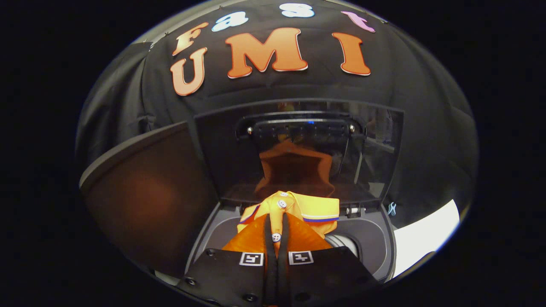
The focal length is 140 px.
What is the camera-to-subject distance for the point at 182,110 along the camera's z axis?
0.67 metres

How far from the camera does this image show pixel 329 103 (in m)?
0.19

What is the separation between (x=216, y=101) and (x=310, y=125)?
60.0 cm

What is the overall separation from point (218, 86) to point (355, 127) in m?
0.66

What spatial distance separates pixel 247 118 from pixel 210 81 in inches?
22.77

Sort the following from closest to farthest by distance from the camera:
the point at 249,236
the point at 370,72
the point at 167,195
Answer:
the point at 249,236 → the point at 167,195 → the point at 370,72

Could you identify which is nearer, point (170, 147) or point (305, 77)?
point (170, 147)

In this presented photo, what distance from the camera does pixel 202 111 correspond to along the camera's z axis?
65.0cm

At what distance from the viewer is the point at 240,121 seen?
23.1 cm

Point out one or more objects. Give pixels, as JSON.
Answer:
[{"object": "open washing machine", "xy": [371, 238]}, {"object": "orange polo shirt", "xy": [294, 209]}]

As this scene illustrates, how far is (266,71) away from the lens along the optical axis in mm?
503

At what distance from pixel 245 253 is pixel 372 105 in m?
0.27

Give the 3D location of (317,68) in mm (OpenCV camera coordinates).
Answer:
(178, -453, 465)

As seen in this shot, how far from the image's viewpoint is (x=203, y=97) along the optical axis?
60.4 centimetres

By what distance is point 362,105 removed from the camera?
7.16 inches

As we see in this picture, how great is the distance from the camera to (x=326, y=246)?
7.6 cm

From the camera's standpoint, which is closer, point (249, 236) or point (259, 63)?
point (249, 236)

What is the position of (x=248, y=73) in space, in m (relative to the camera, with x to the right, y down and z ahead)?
(-0.128, -0.447, 0.514)
